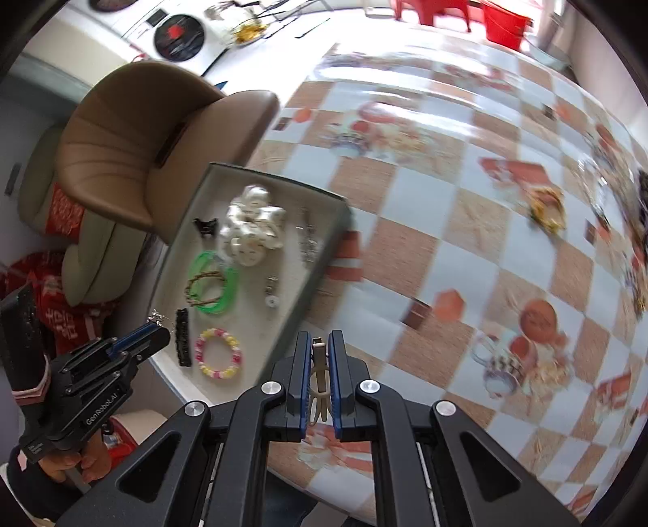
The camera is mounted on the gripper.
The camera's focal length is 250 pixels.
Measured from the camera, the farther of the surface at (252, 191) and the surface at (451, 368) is the surface at (252, 191).
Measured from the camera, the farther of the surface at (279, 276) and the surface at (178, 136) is the surface at (178, 136).
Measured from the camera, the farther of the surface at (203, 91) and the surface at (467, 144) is the surface at (203, 91).
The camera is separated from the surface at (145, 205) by 615 millimeters.
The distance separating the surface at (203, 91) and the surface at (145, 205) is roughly 392 millimeters.
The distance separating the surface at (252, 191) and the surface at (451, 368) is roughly 268 millimeters.
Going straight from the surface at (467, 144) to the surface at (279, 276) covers 258 millimeters.
